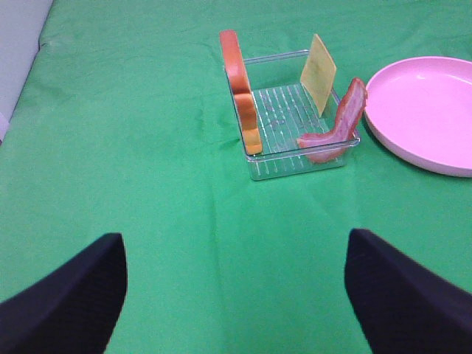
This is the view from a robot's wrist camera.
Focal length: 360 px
Operator: how much further forward from the fingertips to the green cloth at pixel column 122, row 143
Robot: approx. 15.1 inches
Operator: Is the green cloth left or right of the robot hand?
Robot: left
Operator: how far is the bacon strip at pixel column 351, row 107 off the gripper centerline, left or right?
Robot: right 5.5 inches
